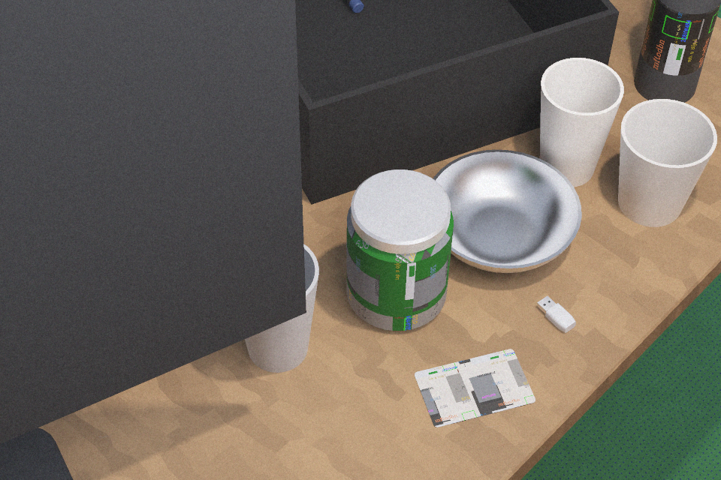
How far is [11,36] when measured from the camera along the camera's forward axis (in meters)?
0.651

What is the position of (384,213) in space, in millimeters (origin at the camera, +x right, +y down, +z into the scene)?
(18, -21, 1034)

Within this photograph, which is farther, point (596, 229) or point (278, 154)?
point (596, 229)

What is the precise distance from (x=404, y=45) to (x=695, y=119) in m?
0.314

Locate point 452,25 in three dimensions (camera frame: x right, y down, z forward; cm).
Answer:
(9.3, -21.7, 134.2)

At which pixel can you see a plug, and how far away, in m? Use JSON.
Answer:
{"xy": [556, 314], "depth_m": 1.105}

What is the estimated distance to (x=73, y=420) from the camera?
1048 millimetres

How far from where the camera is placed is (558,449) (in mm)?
1862

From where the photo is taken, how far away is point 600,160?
1231mm

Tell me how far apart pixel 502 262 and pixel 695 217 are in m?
0.185

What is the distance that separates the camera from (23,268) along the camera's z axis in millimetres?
773

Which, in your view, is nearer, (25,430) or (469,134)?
(25,430)

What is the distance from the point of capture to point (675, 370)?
194.9cm

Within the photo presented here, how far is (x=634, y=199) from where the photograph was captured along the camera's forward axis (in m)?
1.158

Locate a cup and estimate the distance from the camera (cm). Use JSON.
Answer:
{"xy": [574, 130], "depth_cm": 114.1}

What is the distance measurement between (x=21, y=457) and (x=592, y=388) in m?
0.452

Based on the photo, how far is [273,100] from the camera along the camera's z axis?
0.778 meters

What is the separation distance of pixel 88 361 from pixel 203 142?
18.7 centimetres

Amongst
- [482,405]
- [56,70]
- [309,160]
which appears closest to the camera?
[56,70]
